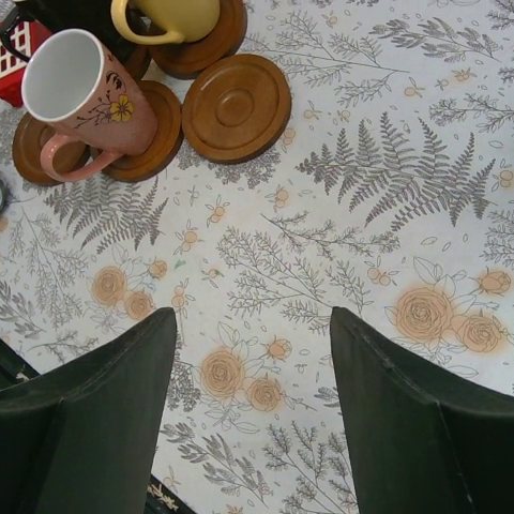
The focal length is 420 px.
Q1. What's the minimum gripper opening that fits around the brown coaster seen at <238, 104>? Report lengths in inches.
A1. 4.2 inches

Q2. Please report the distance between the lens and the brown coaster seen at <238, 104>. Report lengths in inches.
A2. 15.8 inches

